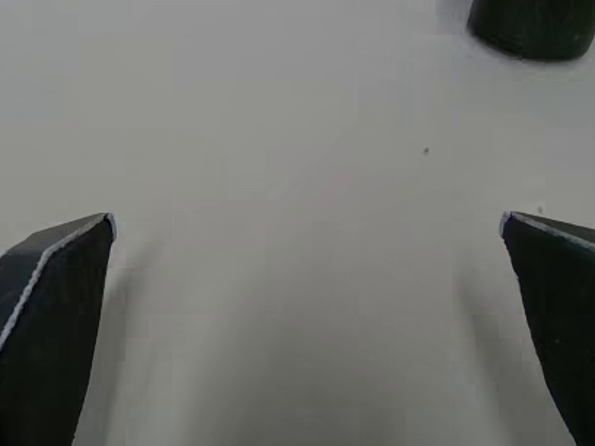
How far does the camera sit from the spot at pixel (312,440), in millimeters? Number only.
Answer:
103
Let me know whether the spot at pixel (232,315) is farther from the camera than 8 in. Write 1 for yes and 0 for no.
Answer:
0
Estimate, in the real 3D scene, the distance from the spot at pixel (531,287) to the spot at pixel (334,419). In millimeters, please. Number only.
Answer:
41
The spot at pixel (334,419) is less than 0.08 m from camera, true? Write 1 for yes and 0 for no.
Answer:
0
